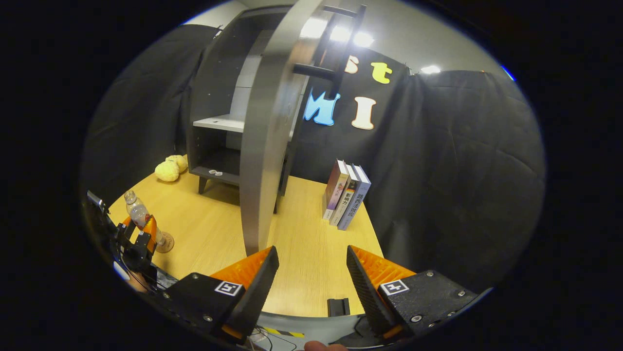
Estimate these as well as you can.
Input: What distance is point x=346, y=192 from the camera at? Give it in mm. Format: JSON
Output: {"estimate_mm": 482}
Input: Estimate how far from the lens point x=199, y=210 is. Give it in mm. Format: JSON
Output: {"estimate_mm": 417}
Input: Which has the larger distance to the camera, point x=358, y=240 or point x=259, y=150? Format: JSON
Output: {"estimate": "point x=358, y=240"}
